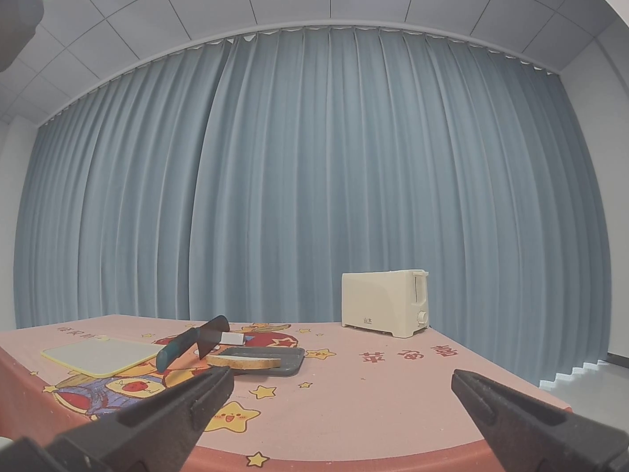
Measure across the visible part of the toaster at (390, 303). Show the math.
Physical size ≈ 23.5 cm
Edges: (342, 303), (427, 303)
Size in pixels = 427 - 342 = 85 px
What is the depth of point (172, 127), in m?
1.25
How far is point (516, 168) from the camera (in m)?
1.28
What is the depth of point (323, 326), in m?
0.67
